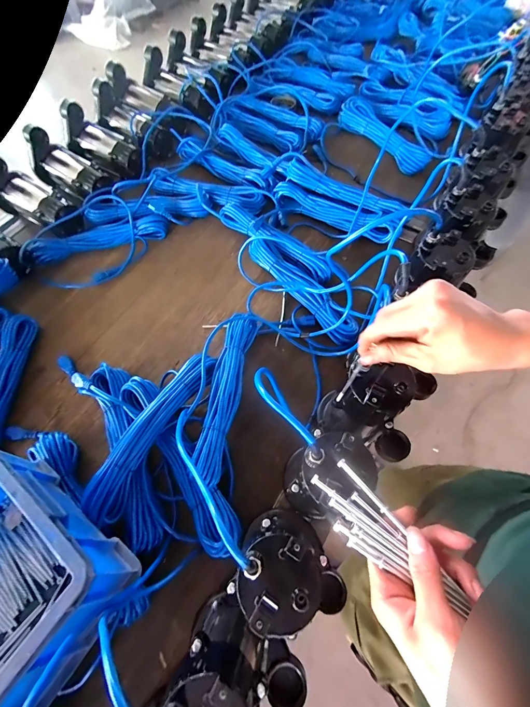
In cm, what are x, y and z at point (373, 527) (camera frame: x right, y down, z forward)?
(9.5, 15.3, 27.1)

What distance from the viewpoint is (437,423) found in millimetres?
1360

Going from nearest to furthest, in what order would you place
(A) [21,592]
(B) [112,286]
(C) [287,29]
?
1. (A) [21,592]
2. (B) [112,286]
3. (C) [287,29]

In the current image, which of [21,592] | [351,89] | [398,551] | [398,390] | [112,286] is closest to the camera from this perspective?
[398,551]

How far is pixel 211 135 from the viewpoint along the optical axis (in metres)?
0.98

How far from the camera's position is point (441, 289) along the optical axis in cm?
26.2

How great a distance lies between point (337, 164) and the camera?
979mm

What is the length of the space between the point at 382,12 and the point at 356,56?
0.34 m

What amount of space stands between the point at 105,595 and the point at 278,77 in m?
1.57

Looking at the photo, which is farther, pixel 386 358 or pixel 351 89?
pixel 351 89

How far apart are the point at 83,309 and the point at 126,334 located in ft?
0.50

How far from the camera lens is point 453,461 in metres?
1.34

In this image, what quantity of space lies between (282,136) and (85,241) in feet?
2.27

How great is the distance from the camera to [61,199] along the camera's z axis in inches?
32.91

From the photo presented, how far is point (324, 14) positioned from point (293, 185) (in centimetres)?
116.9

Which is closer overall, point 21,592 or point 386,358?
point 386,358

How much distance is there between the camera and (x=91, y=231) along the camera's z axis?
0.84 m

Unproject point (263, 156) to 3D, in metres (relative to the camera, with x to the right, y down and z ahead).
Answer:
(-0.004, -0.590, 0.923)

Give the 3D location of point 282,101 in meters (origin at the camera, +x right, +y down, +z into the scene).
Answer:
(0.065, -0.912, 1.116)

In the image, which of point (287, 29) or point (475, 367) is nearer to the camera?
point (475, 367)

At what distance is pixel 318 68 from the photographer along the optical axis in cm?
117.7

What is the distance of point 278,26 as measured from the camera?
1.28 metres

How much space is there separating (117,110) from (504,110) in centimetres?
109.9
